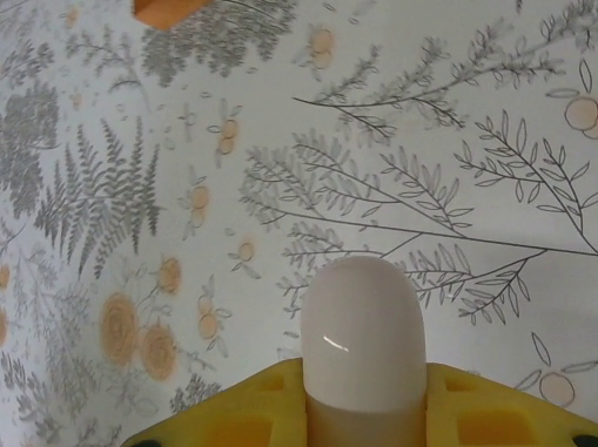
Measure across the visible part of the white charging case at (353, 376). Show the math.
Physical size ≈ 2.1 cm
Opposite edges: (303, 376), (427, 376)
Apparent size = 427 − 303 = 124 px
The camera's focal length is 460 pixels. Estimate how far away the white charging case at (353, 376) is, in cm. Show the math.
Distance = focal length × physical size ÷ apparent size = 460 × 2.1 ÷ 124 = 7.8 cm
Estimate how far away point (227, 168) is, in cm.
21.4
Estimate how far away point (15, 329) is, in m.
0.337
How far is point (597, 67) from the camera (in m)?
0.127
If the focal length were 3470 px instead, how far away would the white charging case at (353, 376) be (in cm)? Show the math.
Distance = focal length × physical size ÷ apparent size = 3470 × 2.1 ÷ 124 = 58.8 cm
